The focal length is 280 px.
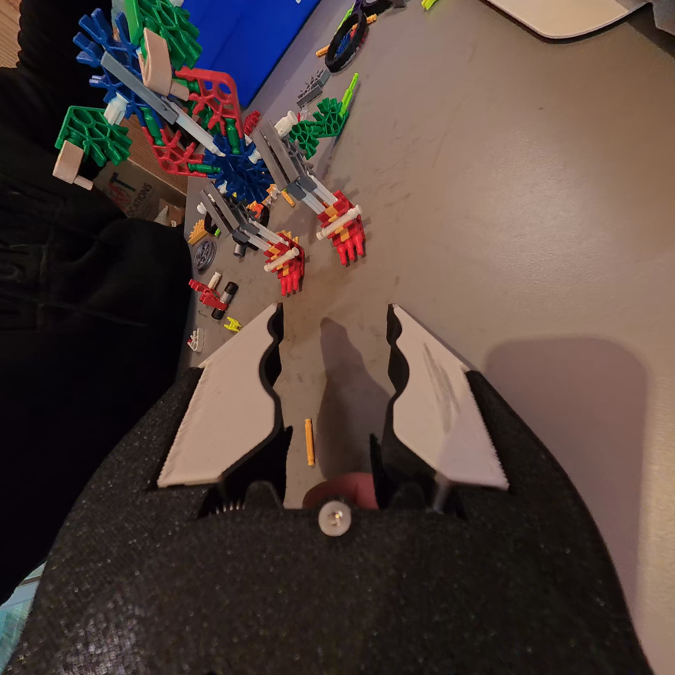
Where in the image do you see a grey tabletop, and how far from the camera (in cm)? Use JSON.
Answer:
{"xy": [511, 219], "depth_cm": 12.9}

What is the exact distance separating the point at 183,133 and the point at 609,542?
0.857 feet

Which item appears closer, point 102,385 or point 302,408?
point 302,408

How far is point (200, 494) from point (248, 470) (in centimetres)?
1.0

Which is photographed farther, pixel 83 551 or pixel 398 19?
pixel 398 19

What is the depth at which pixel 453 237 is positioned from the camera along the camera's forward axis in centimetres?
14.5

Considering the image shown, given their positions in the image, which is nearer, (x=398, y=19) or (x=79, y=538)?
(x=79, y=538)

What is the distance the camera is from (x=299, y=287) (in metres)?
0.212

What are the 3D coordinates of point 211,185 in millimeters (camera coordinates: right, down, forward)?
(-75, -91, 169)

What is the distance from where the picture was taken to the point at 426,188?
0.534 ft

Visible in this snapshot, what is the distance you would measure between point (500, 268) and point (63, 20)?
0.517 metres

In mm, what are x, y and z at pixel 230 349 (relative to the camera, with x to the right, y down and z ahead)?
(-38, 4, 101)

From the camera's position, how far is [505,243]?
128 millimetres

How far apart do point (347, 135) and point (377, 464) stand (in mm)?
234

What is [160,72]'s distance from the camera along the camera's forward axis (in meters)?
0.089

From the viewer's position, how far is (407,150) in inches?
7.04

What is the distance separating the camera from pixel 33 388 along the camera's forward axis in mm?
202

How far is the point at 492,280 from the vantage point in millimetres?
128
